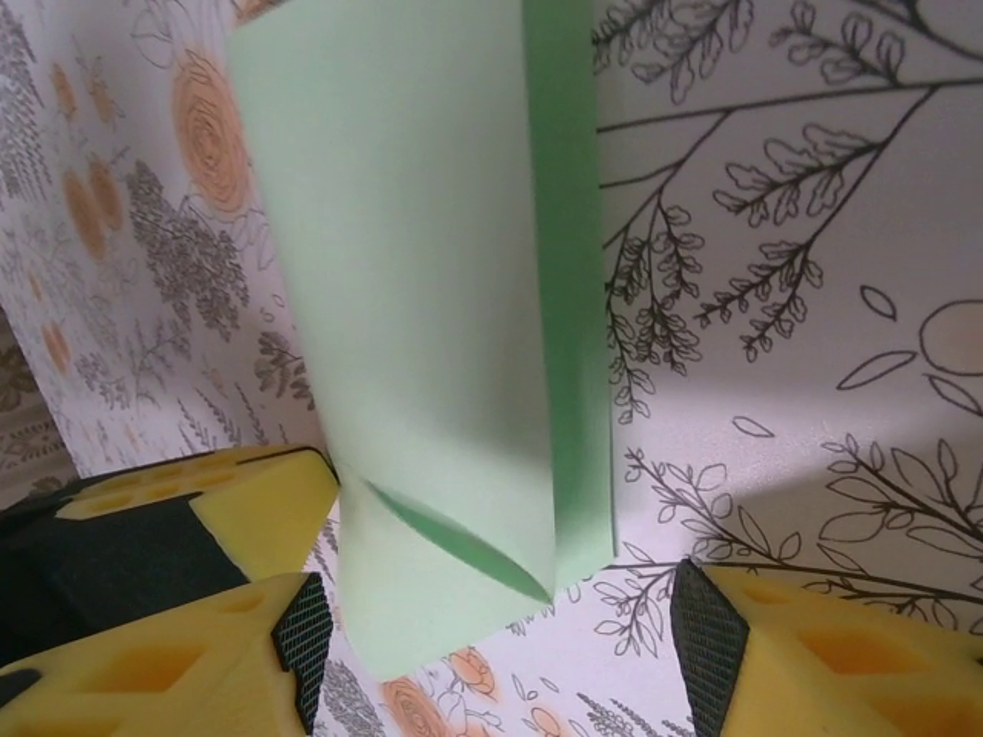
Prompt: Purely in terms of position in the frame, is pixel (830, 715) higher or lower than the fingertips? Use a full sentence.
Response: In the frame, pixel (830, 715) appears lower than the fingertips.

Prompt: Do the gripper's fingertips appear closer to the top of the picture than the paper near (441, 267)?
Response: No.

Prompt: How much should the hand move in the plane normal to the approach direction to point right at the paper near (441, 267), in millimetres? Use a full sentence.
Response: The in-plane displacement from the gripper axis to the paper near (441, 267) amounts to 10 millimetres to the left and 44 millimetres up.

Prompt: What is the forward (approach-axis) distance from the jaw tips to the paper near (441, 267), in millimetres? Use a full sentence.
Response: The forward distance from the fingertips along the tool axis to the paper near (441, 267) is 30 millimetres.

